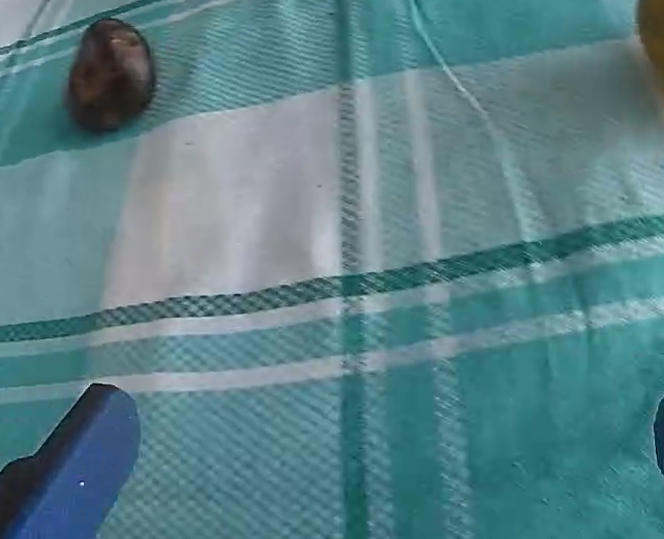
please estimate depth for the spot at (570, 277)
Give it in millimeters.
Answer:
~150 mm
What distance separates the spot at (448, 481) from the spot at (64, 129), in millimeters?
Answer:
~202 mm
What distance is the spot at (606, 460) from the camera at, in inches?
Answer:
~4.9 in
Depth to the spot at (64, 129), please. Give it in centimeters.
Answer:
~24.2 cm
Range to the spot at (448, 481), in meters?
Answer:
~0.132 m
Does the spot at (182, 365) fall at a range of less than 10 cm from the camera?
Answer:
no
